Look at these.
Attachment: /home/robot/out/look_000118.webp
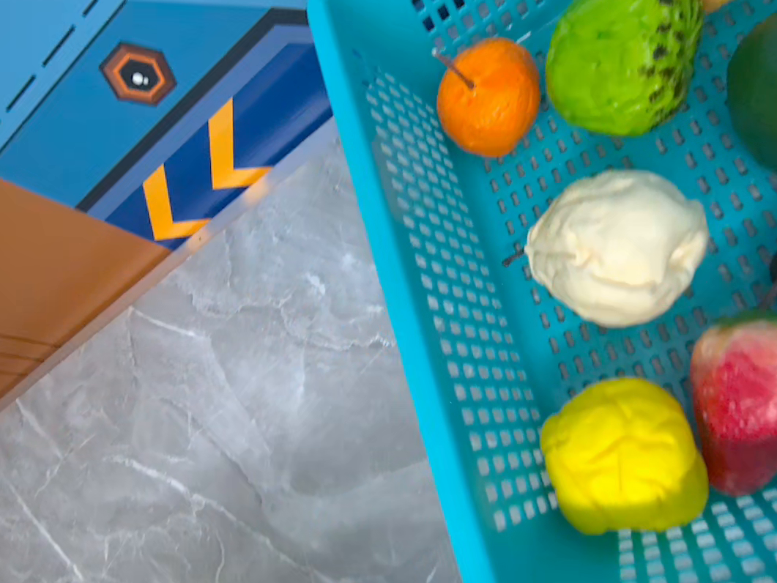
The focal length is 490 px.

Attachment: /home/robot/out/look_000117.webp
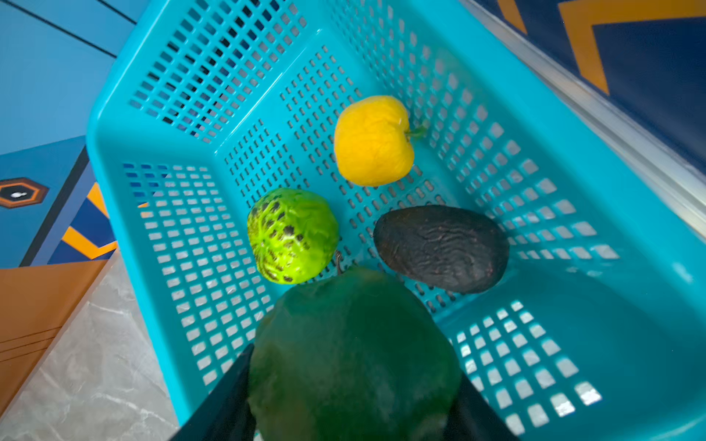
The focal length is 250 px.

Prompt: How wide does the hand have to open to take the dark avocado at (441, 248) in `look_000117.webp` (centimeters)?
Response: 5.0 cm

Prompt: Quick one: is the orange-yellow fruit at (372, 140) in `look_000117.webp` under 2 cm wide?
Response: nope

